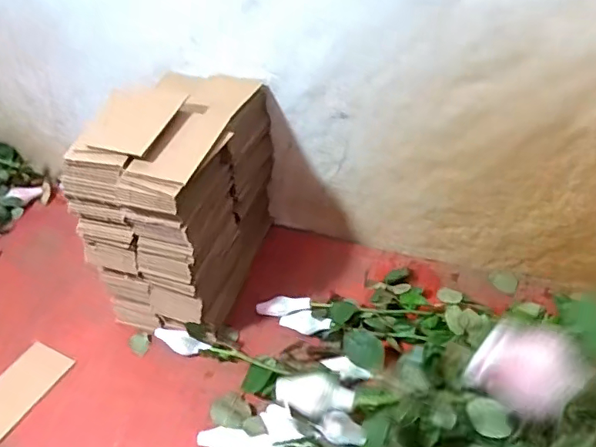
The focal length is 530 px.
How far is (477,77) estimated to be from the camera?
0.70 meters

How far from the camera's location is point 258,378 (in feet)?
2.45

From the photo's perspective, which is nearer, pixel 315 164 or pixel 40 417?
pixel 40 417

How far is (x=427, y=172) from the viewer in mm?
814

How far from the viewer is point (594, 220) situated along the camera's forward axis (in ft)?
2.50

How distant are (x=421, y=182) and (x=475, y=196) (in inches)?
3.30

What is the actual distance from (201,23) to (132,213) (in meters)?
0.31

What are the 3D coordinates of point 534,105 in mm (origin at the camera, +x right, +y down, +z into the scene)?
(307, -154, 686)

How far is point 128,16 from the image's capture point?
80.7 cm

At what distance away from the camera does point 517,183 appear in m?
0.77

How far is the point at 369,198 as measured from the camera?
87.4cm

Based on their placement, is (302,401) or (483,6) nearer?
(302,401)

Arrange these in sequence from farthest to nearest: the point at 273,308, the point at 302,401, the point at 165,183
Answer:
the point at 273,308
the point at 165,183
the point at 302,401

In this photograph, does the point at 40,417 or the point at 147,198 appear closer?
the point at 147,198

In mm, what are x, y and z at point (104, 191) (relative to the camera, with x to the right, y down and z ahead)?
(-241, -40, 658)

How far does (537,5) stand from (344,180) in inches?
14.83

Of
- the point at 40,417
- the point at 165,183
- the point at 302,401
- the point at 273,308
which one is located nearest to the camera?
the point at 302,401

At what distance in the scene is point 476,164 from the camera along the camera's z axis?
0.78 m

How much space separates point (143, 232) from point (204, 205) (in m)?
0.09

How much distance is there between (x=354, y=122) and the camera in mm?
805

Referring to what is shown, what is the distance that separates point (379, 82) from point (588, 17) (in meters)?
0.27

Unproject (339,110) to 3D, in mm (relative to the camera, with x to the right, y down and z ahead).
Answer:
(62, -170, 799)

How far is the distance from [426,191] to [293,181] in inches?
8.94
